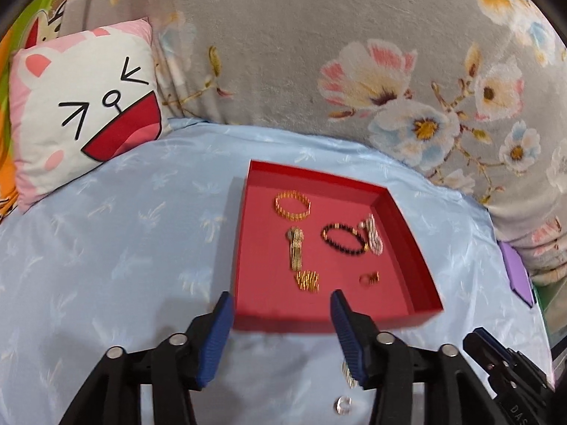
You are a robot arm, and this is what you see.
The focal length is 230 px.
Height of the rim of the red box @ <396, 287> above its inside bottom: 44 mm
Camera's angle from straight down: 50°
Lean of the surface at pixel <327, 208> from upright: 88°
